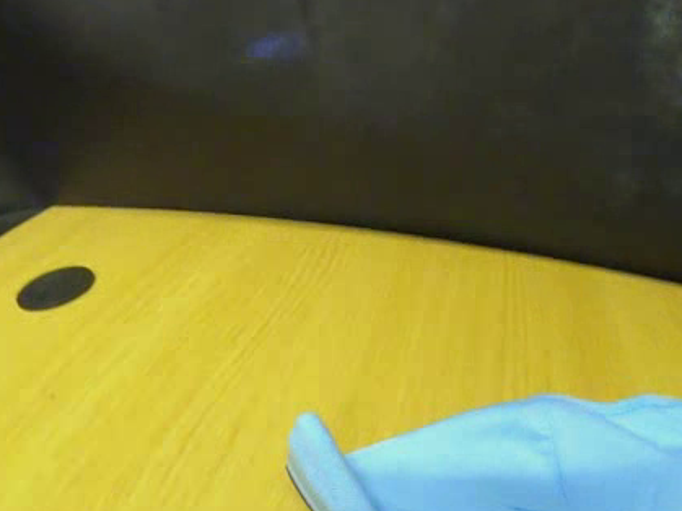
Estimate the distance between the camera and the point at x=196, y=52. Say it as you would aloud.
twelve inches

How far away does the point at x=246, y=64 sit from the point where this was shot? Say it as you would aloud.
twelve inches

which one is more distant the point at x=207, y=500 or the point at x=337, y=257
the point at x=337, y=257

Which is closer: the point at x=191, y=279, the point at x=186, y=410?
the point at x=186, y=410

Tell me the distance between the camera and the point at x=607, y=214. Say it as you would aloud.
twelve inches

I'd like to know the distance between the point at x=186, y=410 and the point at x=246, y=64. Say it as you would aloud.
nine inches

